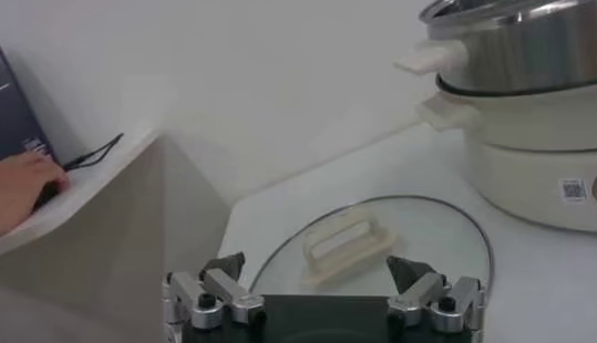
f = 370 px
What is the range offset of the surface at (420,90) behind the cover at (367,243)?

277 millimetres.

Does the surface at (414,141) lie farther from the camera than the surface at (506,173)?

Yes.

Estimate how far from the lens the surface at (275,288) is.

452 millimetres.

